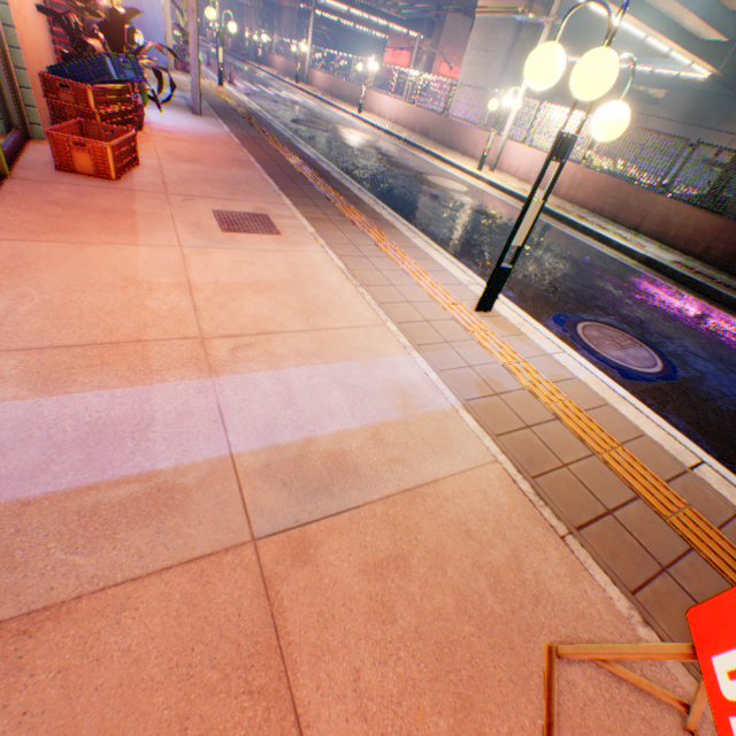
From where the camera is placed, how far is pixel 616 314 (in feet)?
18.1

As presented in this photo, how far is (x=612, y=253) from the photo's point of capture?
28.2ft

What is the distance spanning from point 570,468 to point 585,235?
9.11 m

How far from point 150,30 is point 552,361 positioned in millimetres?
17731

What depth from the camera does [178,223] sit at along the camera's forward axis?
3.93 metres

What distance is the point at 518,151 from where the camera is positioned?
1300cm

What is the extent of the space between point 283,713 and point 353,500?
83 cm

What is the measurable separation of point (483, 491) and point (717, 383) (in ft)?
14.1

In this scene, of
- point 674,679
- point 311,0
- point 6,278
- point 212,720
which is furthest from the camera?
point 311,0

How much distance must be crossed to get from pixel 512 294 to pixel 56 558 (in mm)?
5234

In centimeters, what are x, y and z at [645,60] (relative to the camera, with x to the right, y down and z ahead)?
(2427, -2688, 3216)

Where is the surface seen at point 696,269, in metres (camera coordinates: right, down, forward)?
(7.51, -2.25, 8.42)

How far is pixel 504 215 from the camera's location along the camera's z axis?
9.14 meters

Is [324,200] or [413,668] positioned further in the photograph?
[324,200]

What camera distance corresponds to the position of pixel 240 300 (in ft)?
10.0

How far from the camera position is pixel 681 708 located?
4.59 ft

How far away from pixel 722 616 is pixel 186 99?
13.7 metres

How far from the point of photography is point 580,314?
518 cm

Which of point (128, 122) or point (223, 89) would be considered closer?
point (128, 122)

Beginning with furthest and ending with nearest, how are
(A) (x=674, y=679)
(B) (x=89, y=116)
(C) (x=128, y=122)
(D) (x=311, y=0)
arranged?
(D) (x=311, y=0)
(C) (x=128, y=122)
(B) (x=89, y=116)
(A) (x=674, y=679)

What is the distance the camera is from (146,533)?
1.54 metres

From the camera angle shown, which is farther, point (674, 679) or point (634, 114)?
point (634, 114)

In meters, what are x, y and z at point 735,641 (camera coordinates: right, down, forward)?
(1.08, 0.80, 1.08)
